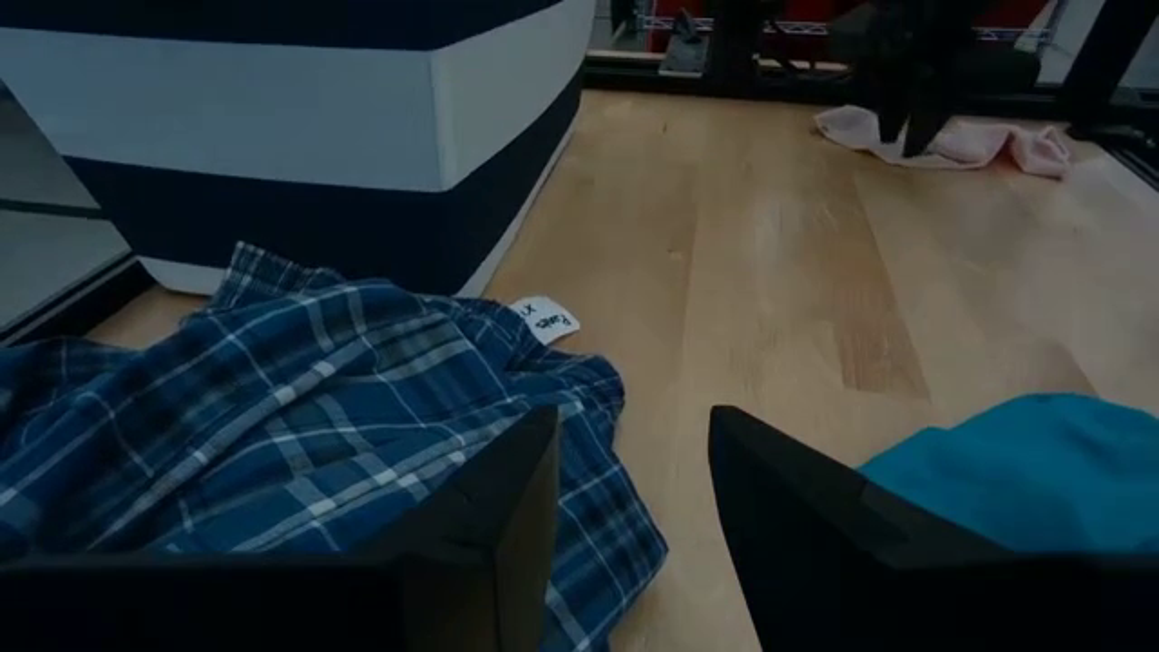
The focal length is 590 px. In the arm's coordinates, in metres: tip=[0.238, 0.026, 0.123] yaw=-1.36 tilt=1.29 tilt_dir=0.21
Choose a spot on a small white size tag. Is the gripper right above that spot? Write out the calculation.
Small white size tag: pixel (549, 319)
Where the gripper would land: below the picture
Offset right in the picture ≈ -0.029 m
Offset up in the picture ≈ 0.200 m
Picture right, in the arm's axes = (cos(yaw), sin(yaw)) = (cos(-1.36), sin(-1.36)) = (0.209, -0.978)
Picture up, in the arm's axes = (-sin(yaw), cos(yaw)) = (0.978, 0.209)
Move = offset right · picture right + offset up · picture up = -0.029 · (0.209, -0.978) + 0.200 · (0.978, 0.209) = (0.190, 0.070) m
New position = tip + move = (0.238, 0.026) + (0.190, 0.070) = (0.428, 0.096) m
Distance to move = √(0.190² + 0.070²) = 0.202 m
Lined up (within 0.02 m)? 0.202 ≥ 0.02, so no
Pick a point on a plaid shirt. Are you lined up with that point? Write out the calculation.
Plaid shirt: pixel (256, 437)
Where the gripper would land: below the picture
Offset right in the picture ≈ -0.097 m
Offset up in the picture ≈ 0.032 m
Picture right, in the arm's axes = (cos(yaw), sin(yaw)) = (cos(-1.36), sin(-1.36)) = (0.209, -0.978)
Picture up, in the arm's axes = (-sin(yaw), cos(yaw)) = (0.978, 0.209)
Move = offset right · picture right + offset up · picture up = -0.097 · (0.209, -0.978) + 0.032 · (0.978, 0.209) = (0.011, 0.102) m
New position = tip + move = (0.238, 0.026) + (0.011, 0.102) = (0.249, 0.128) m
Distance to move = √(0.011² + 0.102²) = 0.103 m
Lined up (within 0.02 m)? 0.103 ≥ 0.02, so no
